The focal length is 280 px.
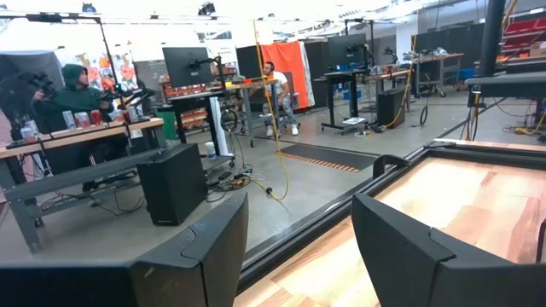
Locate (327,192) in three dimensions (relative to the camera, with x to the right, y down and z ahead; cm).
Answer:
(45.5, 31.6, 243.2)

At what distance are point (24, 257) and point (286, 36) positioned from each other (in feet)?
16.159

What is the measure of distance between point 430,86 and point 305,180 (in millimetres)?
3222

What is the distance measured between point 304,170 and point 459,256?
2.962 meters

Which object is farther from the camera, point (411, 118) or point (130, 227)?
point (411, 118)

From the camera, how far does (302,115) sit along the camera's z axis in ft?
18.213

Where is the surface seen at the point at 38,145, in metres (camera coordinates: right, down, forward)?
(-1.809, -0.084, 2.089)

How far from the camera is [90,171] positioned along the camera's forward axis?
239.8cm

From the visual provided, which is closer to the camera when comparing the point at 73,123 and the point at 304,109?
the point at 73,123

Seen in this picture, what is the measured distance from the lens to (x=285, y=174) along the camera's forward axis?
298.4cm

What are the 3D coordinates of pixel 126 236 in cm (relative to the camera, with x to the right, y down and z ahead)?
(-122.5, 66.2, 226.0)

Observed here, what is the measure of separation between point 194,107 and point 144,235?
1494 millimetres

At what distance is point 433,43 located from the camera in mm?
4647

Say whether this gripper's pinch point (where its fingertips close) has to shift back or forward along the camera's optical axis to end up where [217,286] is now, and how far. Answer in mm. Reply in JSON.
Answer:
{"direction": "back", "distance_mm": 43}

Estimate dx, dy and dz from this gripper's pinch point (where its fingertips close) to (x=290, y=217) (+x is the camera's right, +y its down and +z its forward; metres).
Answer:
(0.106, 0.456, 2.025)

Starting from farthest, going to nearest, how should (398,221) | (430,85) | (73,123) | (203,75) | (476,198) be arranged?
(430,85) → (203,75) → (73,123) → (476,198) → (398,221)

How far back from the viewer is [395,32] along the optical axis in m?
5.044

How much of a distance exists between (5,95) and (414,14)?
581.2cm

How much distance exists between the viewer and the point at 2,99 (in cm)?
239.2

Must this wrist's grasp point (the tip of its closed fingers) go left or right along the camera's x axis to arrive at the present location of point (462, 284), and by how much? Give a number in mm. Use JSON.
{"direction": "right", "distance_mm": 25}

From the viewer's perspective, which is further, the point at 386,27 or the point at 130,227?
the point at 386,27

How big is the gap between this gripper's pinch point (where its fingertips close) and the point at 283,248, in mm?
308

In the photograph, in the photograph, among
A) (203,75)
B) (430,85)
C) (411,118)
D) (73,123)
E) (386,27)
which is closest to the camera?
(73,123)

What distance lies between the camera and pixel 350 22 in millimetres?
5057

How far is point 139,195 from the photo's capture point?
309.4 cm

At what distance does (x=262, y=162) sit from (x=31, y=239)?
2320mm

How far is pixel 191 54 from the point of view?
9.274ft
